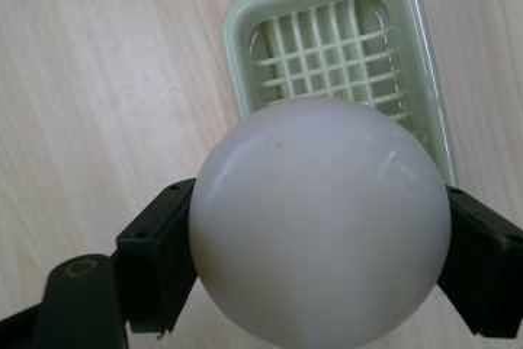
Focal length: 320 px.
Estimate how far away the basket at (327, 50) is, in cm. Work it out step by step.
Physical size ~ 8.3 cm
Edges: (234, 93), (439, 93)
Apparent size = 439 - 234 = 205 px
Distance from the camera = focal length * physical size / apparent size = 320 * 8.3 / 205 = 13.0 cm
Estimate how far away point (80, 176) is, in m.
0.170
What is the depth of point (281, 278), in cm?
7.4
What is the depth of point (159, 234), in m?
0.068
